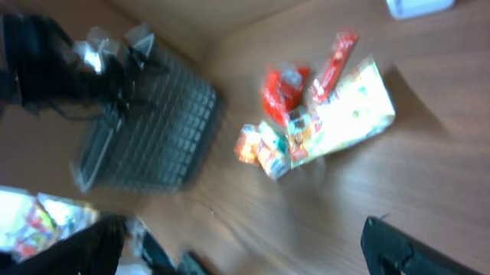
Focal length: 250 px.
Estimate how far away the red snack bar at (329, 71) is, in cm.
54.8
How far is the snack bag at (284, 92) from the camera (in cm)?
53.8
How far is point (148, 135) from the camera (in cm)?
63.7
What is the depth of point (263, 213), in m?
0.52
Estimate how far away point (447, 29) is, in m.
0.38
